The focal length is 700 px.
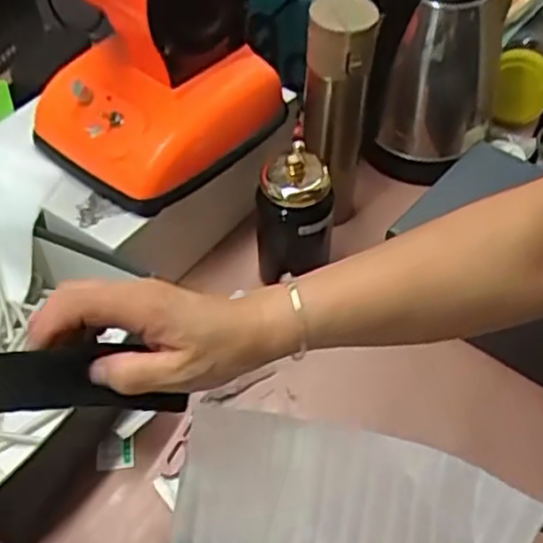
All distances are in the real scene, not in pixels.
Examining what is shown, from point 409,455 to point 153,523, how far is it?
269 mm

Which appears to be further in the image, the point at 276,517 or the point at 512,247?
the point at 276,517

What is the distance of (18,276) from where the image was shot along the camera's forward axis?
72.1cm

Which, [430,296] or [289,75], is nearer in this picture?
[430,296]

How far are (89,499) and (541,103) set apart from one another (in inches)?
28.89

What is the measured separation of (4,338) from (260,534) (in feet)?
1.138

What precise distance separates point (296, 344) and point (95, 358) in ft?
0.407

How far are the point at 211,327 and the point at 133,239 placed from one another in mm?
301

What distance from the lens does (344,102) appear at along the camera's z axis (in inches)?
29.08

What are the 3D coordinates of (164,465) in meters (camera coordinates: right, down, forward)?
(-0.100, 0.180, 0.628)

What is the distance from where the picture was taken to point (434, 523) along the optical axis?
0.441m

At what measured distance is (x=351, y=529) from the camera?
46.1cm

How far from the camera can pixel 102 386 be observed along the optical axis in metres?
0.396

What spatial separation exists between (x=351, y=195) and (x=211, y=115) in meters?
0.197

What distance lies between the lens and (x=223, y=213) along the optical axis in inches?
30.65

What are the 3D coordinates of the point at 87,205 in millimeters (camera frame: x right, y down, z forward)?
(-177, -59, 701)

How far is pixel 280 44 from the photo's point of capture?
36.47 inches

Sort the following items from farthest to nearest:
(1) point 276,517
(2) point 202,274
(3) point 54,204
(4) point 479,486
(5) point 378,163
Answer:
(5) point 378,163 → (2) point 202,274 → (3) point 54,204 → (1) point 276,517 → (4) point 479,486

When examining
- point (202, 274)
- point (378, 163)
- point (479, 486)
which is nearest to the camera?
point (479, 486)

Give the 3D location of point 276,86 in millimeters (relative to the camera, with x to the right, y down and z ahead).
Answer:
(6, -189, 786)

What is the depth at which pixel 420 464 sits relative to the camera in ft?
1.463

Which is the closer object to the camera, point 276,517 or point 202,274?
point 276,517

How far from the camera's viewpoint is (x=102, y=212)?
69.9cm
